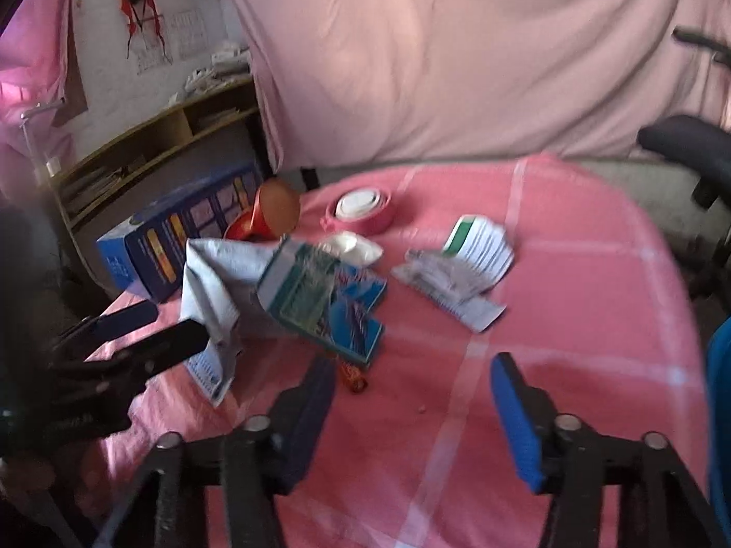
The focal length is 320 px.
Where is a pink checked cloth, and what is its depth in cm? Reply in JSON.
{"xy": [414, 520], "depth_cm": 9.2}
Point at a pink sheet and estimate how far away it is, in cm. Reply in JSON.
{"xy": [408, 54], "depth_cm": 89.1}
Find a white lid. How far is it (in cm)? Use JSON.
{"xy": [353, 206], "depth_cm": 25.1}
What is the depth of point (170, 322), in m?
0.207
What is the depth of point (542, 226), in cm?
21.1
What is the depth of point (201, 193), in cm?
26.8
